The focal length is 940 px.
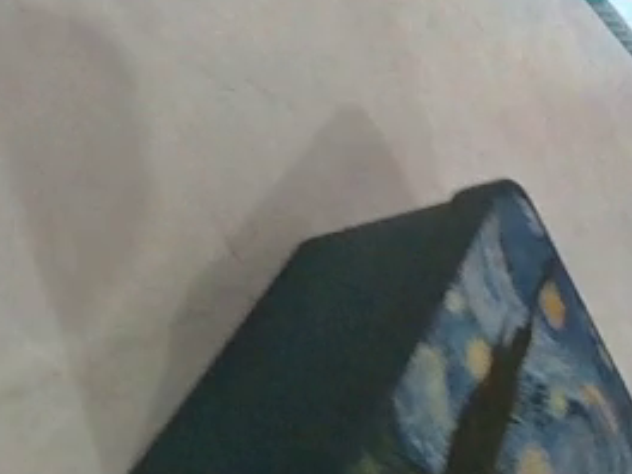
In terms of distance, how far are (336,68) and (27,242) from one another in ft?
0.505

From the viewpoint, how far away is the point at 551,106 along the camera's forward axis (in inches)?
19.19

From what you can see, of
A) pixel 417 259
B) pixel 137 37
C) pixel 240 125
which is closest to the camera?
pixel 417 259

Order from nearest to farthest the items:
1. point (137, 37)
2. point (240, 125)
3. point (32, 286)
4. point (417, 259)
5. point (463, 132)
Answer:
point (32, 286) → point (417, 259) → point (137, 37) → point (240, 125) → point (463, 132)

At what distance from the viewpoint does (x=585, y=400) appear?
0.277 meters

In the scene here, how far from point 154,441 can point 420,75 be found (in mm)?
207

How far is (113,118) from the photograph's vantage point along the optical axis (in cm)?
25.9

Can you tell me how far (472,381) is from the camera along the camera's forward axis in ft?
0.760

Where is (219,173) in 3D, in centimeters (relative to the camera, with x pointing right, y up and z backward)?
(-3.0, 1.9, -28.6)

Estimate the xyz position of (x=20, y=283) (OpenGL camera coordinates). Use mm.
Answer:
(-72, -11, -225)

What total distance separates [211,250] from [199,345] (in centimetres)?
2.9

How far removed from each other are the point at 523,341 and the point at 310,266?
0.068 meters

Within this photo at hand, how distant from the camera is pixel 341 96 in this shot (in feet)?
1.130

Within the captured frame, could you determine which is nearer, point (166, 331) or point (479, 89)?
point (166, 331)

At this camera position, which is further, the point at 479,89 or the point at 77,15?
the point at 479,89

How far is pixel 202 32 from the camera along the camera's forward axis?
29.3 cm

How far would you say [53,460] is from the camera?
222mm

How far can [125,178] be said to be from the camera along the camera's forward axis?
257mm

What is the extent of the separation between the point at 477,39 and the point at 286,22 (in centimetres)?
13.9

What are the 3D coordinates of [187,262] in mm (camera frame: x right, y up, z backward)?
(-37, -7, -269)

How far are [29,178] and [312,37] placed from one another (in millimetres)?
139

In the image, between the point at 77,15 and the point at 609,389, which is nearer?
the point at 77,15

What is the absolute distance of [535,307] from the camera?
264 millimetres
